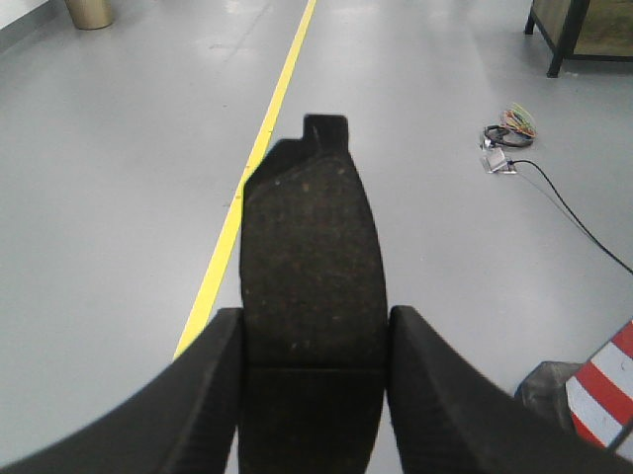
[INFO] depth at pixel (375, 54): 2802 millimetres.
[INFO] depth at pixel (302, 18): 3254 millimetres.
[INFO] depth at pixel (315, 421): 141 millimetres.
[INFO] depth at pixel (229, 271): 1515 millimetres.
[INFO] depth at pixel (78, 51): 2855 millimetres.
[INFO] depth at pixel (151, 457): 61 millimetres.
